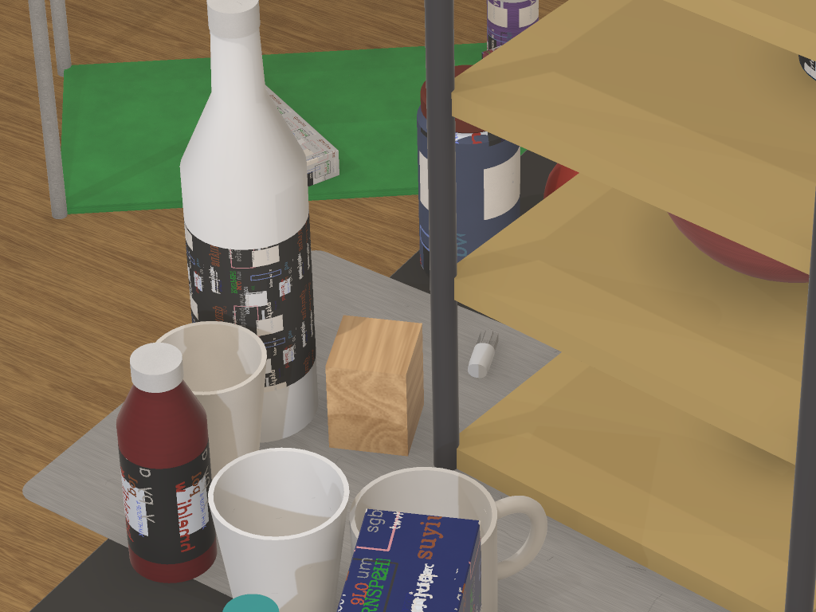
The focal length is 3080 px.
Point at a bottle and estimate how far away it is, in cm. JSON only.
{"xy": [165, 469], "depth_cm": 177.4}
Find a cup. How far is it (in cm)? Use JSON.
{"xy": [281, 509], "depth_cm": 179.7}
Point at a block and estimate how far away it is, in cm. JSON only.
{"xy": [374, 385], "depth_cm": 188.6}
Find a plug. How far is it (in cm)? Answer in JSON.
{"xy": [483, 354], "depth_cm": 197.6}
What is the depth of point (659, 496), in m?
1.857
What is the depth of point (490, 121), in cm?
172.7
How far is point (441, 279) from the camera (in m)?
1.813
